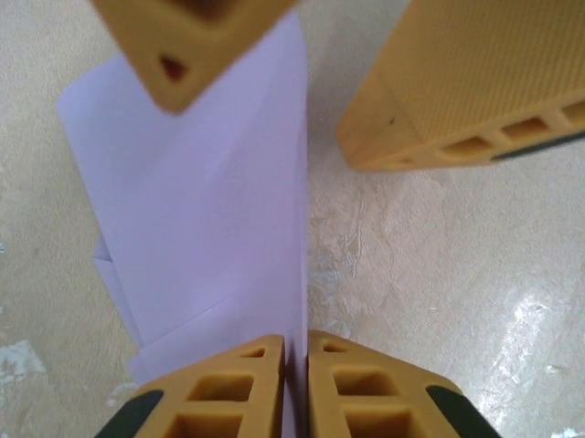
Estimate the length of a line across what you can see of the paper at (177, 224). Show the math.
Physical size ≈ 7.7 cm
Endpoints: (99, 224), (306, 224)
Size in the image = 306 - 99 = 207 px
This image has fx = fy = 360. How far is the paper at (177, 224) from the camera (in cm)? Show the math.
Distance from the camera = focal length · physical size / size in the image = 360 · 7.7 / 207 = 13.4 cm
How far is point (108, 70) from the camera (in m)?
0.15
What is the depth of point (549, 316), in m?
0.12
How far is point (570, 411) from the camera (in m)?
0.11
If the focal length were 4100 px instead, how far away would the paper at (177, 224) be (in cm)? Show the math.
Distance from the camera = focal length · physical size / size in the image = 4100 · 7.7 / 207 = 152.5 cm
